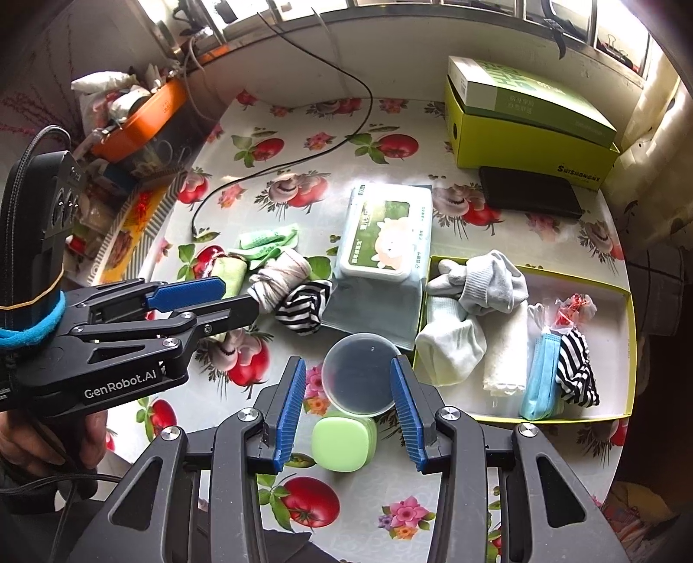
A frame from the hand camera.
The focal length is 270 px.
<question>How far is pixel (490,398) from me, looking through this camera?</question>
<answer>Around 225 millimetres</answer>
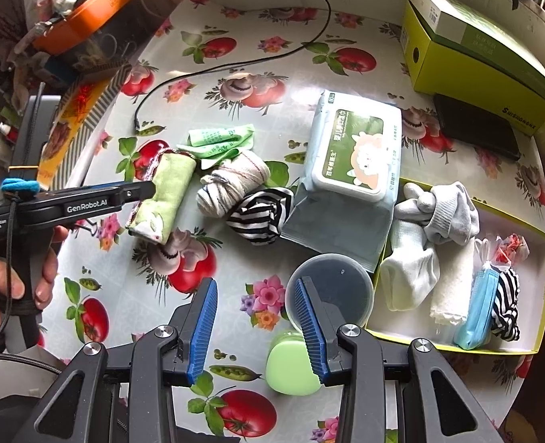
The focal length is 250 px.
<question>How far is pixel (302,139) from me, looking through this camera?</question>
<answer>Around 288 millimetres</answer>
